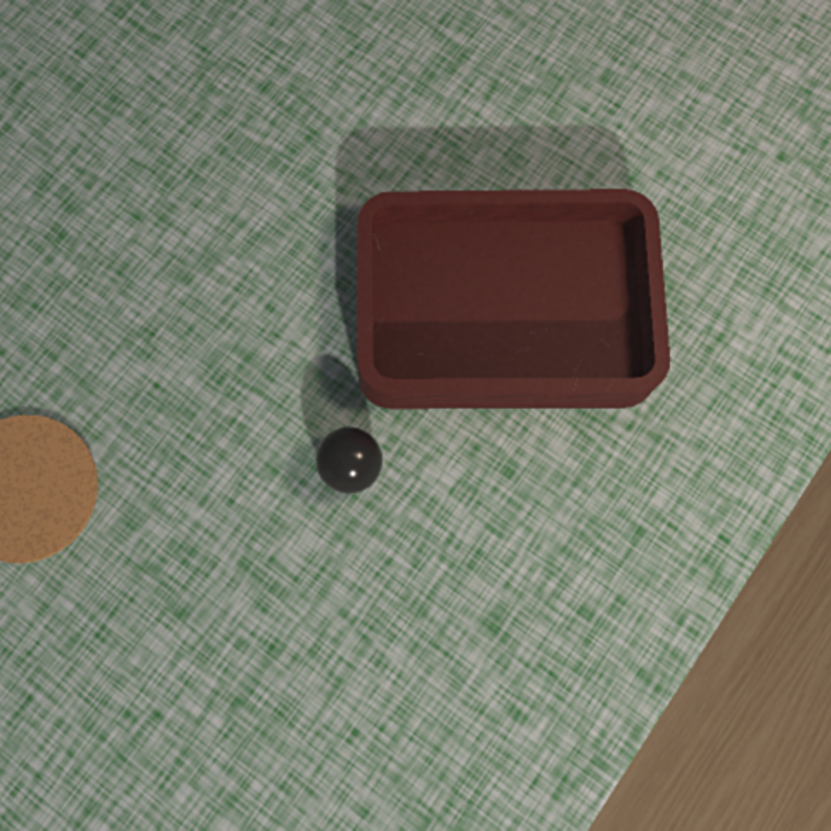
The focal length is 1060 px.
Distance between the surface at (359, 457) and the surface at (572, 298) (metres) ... 0.17
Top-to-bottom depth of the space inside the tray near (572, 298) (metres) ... 0.03
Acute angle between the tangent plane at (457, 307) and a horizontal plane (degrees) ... 0
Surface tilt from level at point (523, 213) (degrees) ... 88
